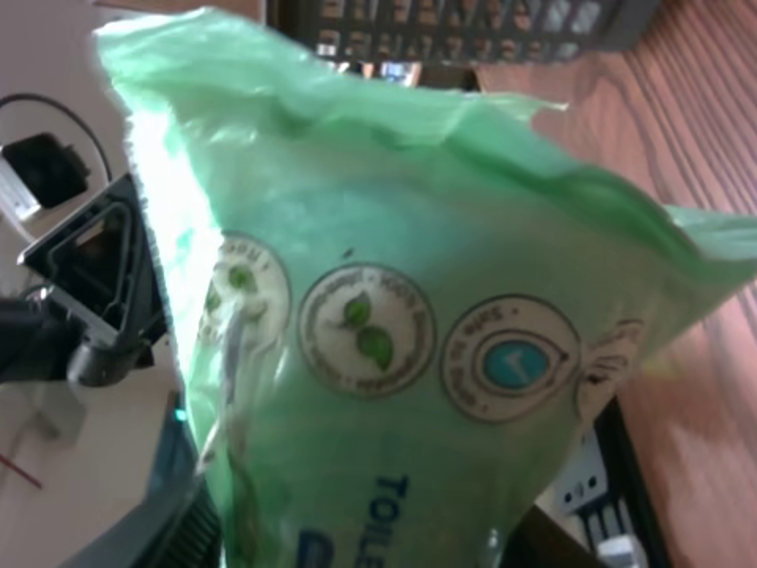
gripper tip distance to the teal packet at (429, 281):
2 inches
